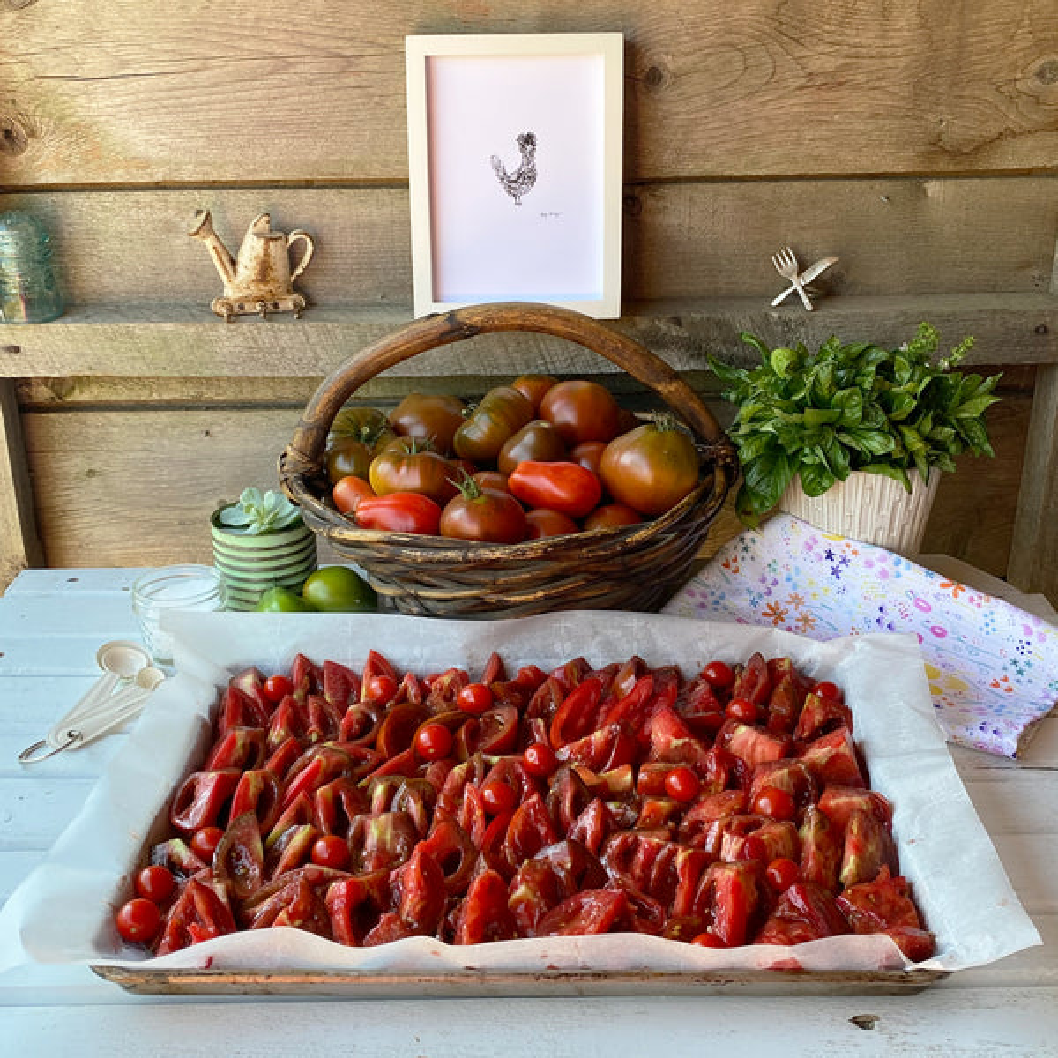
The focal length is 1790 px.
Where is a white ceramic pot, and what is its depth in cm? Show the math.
Position in the image: (868, 510)
Endpoints: (780, 503), (928, 514)
Size in pixels = sqrt((928 - 780)^2 + (514 - 503)^2) = 148 px
Actual size ≈ 11.5 cm
Distance from the camera = focal length * actual size / size in pixels = 1790 * 11.5 / 148 = 139.1 cm
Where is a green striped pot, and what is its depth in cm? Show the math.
Position in the image: (261, 559)
Endpoints: (214, 565), (316, 556)
Size in pixels = sqrt((316 - 214)^2 + (565 - 556)^2) = 102 px
Actual size ≈ 8.4 cm
Distance from the camera = focal length * actual size / size in pixels = 1790 * 8.4 / 102 = 147.4 cm
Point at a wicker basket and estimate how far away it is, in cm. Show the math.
Position in the image: (536, 559)
Endpoints: (279, 468), (713, 514)
Size in pixels = sqrt((713 - 279)^2 + (514 - 468)^2) = 436 px
Actual size ≈ 32.7 cm
Distance from the camera = focal length * actual size / size in pixels = 1790 * 32.7 / 436 = 134.3 cm
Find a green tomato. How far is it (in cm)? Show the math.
Position in the image: (339, 589)
Endpoints: (304, 584), (376, 598)
Size in pixels = sqrt((376 - 304)^2 + (598 - 584)^2) = 73 px
Actual size ≈ 5.9 cm
Distance from the camera = focal length * actual size / size in pixels = 1790 * 5.9 / 73 = 144.7 cm
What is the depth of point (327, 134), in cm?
152.5
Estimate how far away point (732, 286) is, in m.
1.580
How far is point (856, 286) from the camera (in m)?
1.578
